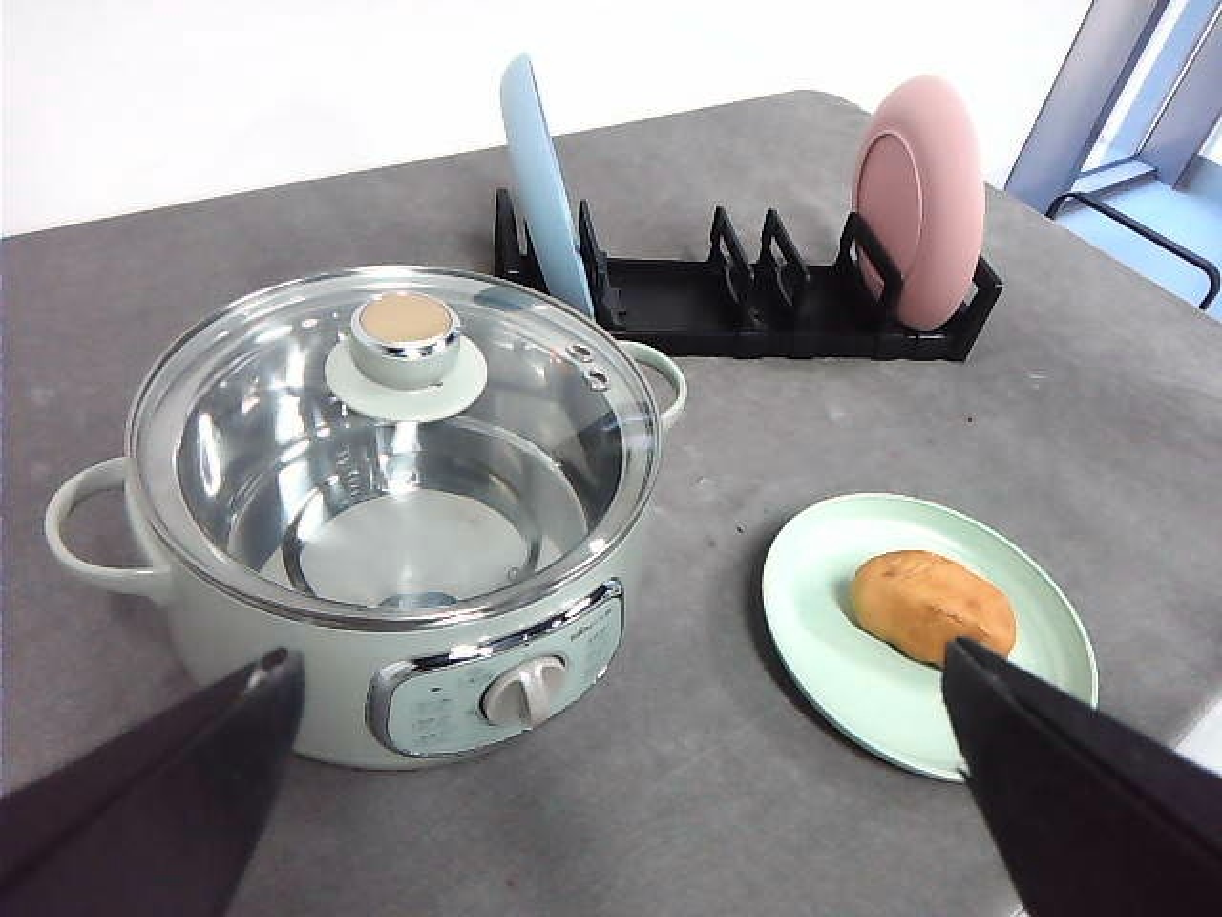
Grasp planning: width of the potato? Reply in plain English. Around 6.1 centimeters across.
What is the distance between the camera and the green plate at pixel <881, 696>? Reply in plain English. 50.6 centimeters or so.
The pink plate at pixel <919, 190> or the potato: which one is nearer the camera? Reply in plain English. The potato, it seems.
